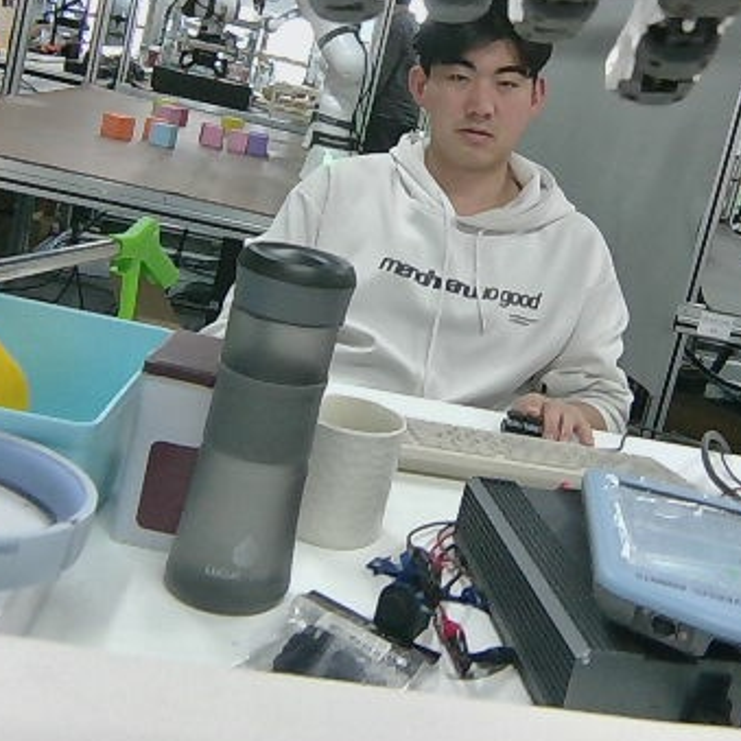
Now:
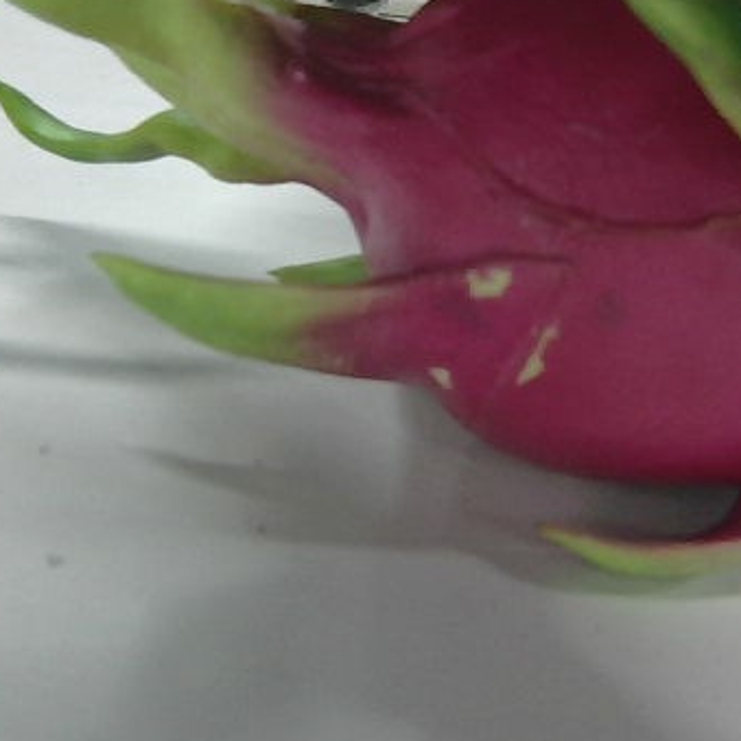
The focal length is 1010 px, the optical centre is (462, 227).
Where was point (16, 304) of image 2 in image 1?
out of view
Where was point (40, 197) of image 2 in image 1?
out of view
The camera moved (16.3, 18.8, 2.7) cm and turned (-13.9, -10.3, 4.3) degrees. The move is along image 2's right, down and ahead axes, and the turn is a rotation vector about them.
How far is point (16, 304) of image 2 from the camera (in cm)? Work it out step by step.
Match in image 1: out of view, so can't triangulate
Estimated depth ~ 21.8 cm
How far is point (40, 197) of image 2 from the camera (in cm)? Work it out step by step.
Match in image 1: out of view, so can't triangulate
Estimated depth ~ 26.8 cm
